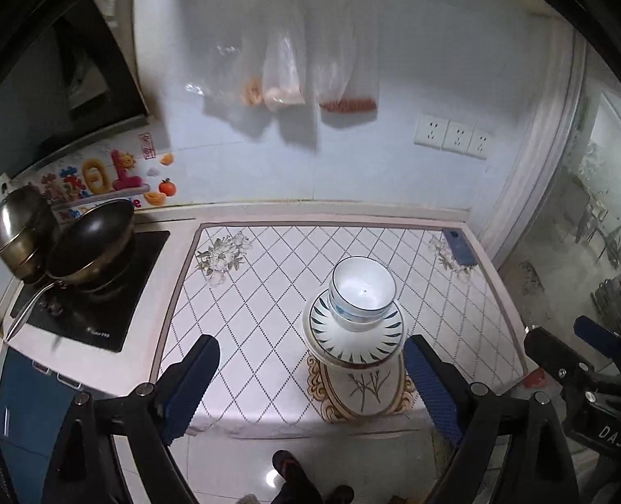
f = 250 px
How far off is the tiled counter at column 267, row 298 from whoever took this picture? Roughly is fine. Don't use digits.
fifty-five centimetres
I need to know if the blue phone at column 458, row 246 is closer than 100 centimetres to the camera. Return a boolean.
true
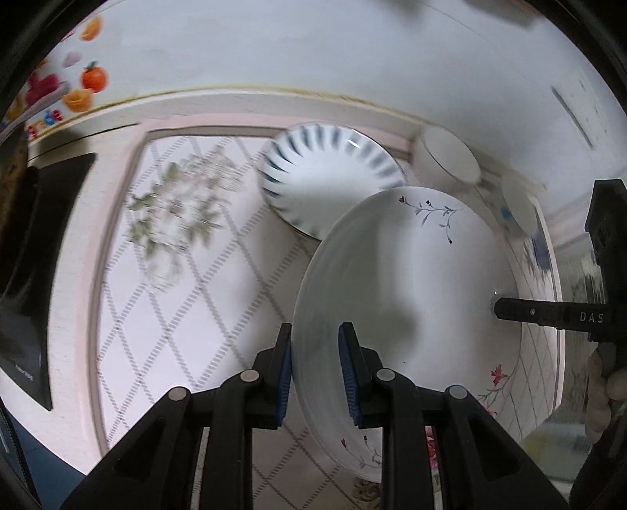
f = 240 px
How far off is the blue-striped plate at column 329, row 173 from whoever took this picture? Roughly is fine. Don't use digits.
thirty-two centimetres
I need to know if pixel column 402, row 336 is closer than 9.9 centimetres to the camera. Return a boolean.
false
